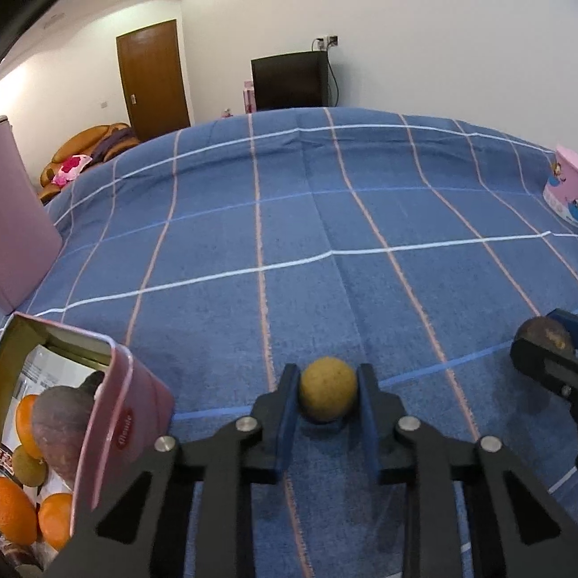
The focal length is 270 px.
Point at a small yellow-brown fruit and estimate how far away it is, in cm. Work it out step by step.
Position in the image: (327, 395)
Endpoints: (328, 356), (328, 423)
Size in the image = 423 - 356 = 67 px
Physical size ~ 2.8 cm
Depth = focal length * physical size / size in the image = 270 * 2.8 / 67 = 11.3 cm
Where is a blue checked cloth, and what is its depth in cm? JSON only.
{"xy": [336, 222], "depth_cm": 20.7}
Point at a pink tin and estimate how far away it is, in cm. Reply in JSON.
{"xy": [127, 414], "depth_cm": 7.9}
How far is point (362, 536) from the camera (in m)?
0.079
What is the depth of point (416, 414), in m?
0.114
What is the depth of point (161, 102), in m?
2.481
